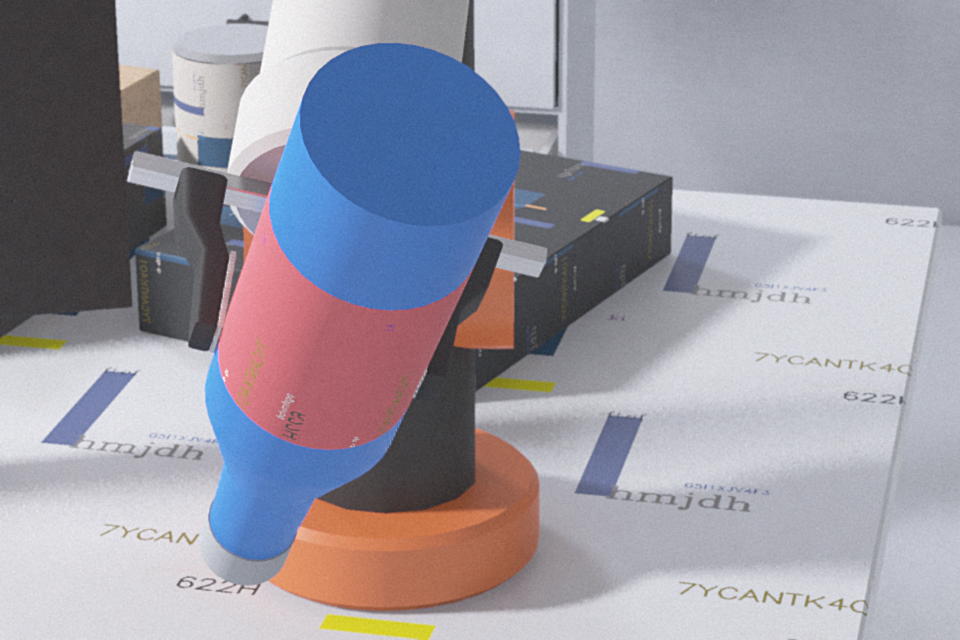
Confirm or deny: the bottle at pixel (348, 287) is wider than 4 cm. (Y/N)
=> Y
